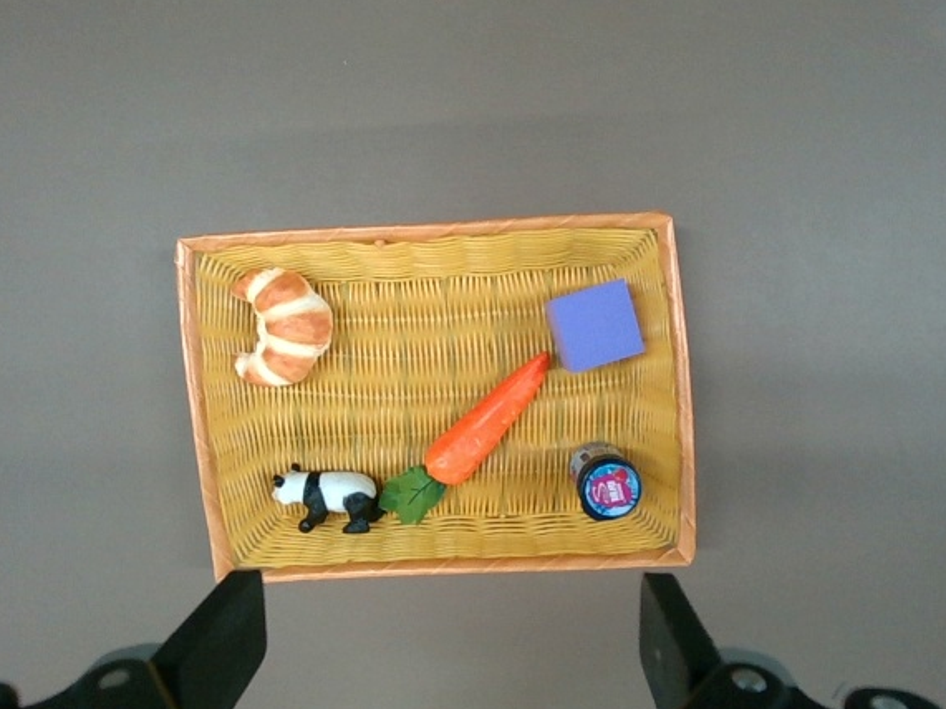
<question>If the wrist turned the camera away from the croissant, would it be turning right or left?</question>
<answer>right</answer>
<question>To drag the croissant away from the centre of the photo, which way should it be pulled, right or left?</question>
<answer>left</answer>
